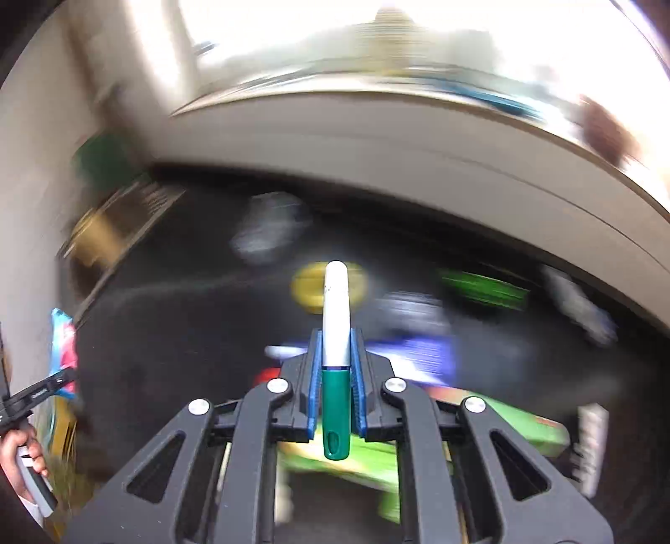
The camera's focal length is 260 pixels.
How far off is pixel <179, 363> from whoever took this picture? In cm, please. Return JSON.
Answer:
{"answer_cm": 25.9}
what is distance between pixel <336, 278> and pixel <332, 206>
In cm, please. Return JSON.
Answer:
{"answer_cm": 25.5}
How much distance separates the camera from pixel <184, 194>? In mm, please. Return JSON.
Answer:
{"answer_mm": 484}
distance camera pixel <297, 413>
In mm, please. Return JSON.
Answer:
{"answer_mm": 70}
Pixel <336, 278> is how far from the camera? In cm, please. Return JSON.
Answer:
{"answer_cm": 12.7}
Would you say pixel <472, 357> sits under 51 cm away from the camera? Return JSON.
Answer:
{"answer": true}
